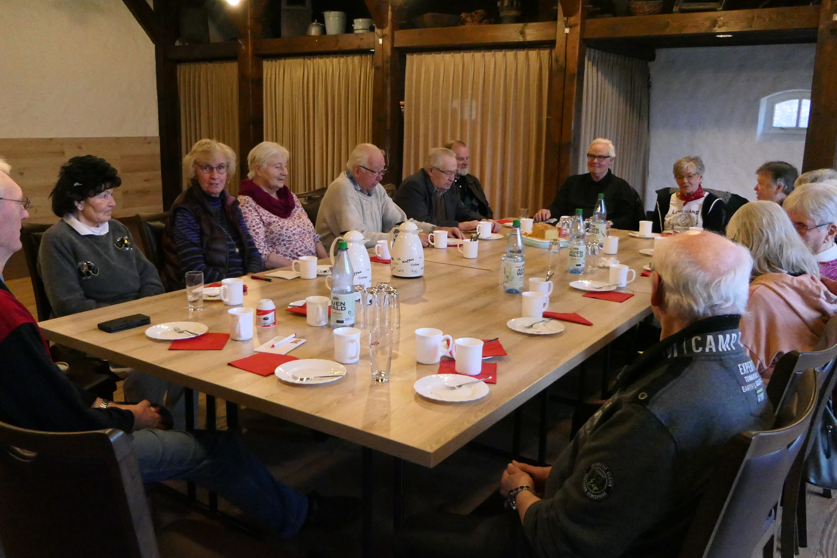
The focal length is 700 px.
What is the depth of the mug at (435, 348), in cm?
205.7
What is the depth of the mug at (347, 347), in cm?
202.1
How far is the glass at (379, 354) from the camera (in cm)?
194.0
